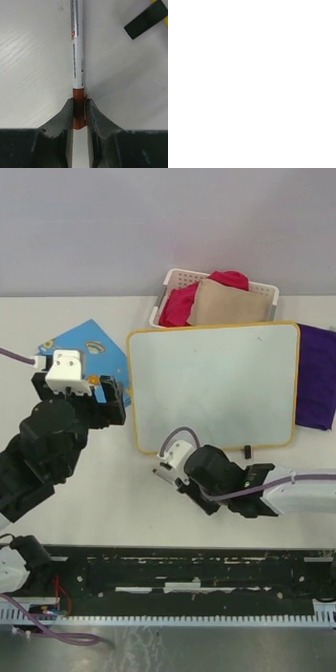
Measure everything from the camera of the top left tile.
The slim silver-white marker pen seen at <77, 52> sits 5cm from the gripper's fingertips.
